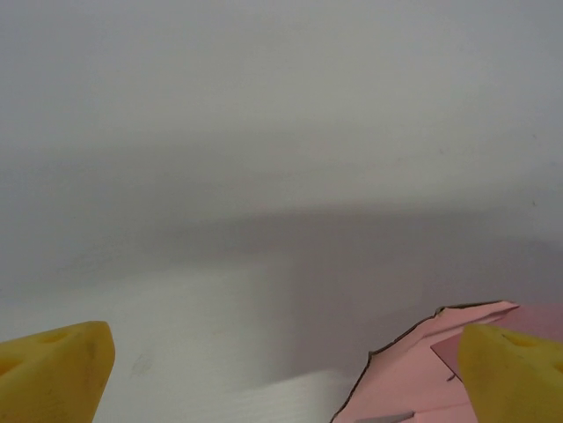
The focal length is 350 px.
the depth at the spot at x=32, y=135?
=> Around 24.4 cm.
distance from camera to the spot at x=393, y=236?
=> Around 27.1 cm.
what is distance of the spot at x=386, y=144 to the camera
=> Around 29.8 cm.
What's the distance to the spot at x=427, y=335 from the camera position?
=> Around 24.8 cm.
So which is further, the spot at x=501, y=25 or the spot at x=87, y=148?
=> The spot at x=501, y=25.
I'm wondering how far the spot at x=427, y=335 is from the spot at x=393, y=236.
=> Around 7.5 cm.
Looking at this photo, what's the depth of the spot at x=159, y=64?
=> Around 28.3 cm.
